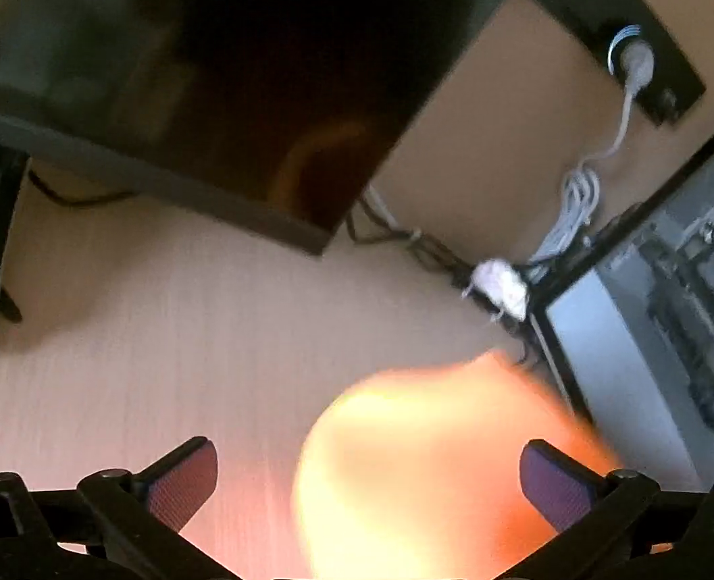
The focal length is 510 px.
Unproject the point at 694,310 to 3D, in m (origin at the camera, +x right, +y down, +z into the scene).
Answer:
(0.345, 0.015, 0.434)

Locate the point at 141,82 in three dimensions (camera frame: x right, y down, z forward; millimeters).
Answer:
(-101, -100, 211)

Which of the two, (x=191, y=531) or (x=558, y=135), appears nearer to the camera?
(x=191, y=531)

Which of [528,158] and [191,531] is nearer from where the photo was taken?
[191,531]

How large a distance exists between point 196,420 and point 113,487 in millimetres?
206

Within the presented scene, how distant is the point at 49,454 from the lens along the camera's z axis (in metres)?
0.21

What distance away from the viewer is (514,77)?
0.45 meters

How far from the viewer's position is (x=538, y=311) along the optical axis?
0.60m

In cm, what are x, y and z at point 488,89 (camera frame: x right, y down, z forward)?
(12.7, -19.7, 45.5)

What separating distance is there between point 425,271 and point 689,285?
292mm

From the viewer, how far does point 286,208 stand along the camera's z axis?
0.28 meters

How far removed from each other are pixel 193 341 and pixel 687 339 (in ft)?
1.50

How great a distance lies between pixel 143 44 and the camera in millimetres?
199

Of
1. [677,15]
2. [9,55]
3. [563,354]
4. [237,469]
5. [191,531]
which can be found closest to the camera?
[9,55]

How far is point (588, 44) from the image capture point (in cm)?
41.6

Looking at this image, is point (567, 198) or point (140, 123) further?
point (567, 198)

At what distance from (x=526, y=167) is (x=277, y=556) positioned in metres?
0.47

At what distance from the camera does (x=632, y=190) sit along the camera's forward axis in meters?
0.57

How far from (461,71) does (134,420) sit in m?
0.40

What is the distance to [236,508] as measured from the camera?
25.8 centimetres

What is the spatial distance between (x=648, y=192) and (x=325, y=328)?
47.5 centimetres

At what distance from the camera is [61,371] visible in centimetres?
24.6

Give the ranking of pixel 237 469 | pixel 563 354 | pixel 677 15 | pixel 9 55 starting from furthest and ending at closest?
pixel 563 354, pixel 677 15, pixel 237 469, pixel 9 55
